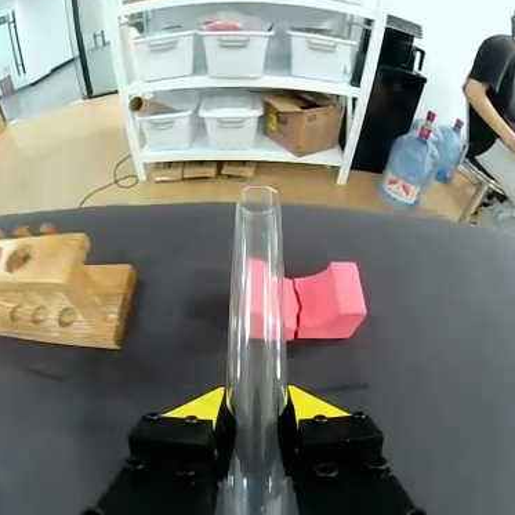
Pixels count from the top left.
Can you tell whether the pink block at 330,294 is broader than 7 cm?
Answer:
No.
